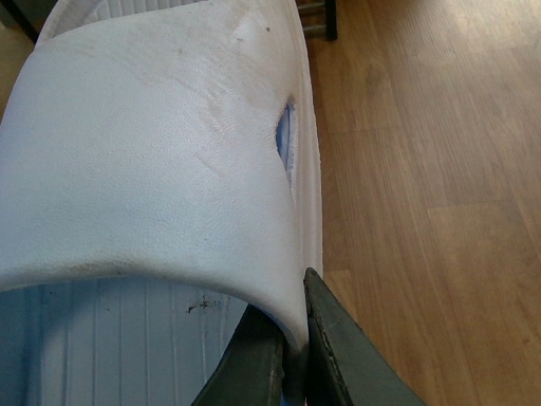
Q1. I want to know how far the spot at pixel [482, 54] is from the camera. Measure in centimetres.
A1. 69.1 centimetres, roughly.

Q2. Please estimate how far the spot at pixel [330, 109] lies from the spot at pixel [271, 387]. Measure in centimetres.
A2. Approximately 64.8 centimetres.

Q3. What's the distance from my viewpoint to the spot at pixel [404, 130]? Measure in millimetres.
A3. It's roughly 641 millimetres from the lens.

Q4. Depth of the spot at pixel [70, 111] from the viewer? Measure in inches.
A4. Around 3.4 inches.

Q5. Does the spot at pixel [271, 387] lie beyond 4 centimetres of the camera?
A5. Yes.

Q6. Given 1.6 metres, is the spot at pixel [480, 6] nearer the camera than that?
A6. Yes.

